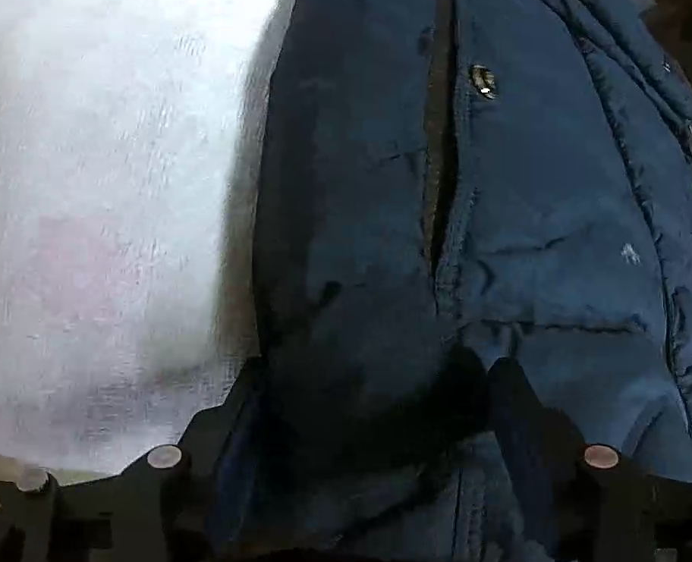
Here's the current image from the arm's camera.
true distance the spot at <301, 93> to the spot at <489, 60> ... 3.8 in
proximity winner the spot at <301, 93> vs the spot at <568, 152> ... the spot at <301, 93>
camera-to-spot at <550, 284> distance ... 5.8 in
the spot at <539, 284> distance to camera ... 5.7 in
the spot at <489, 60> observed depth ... 6.8 in
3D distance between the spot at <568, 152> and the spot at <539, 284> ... 3.1 in
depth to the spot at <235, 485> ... 3.1 in
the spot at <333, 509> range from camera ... 3.8 in
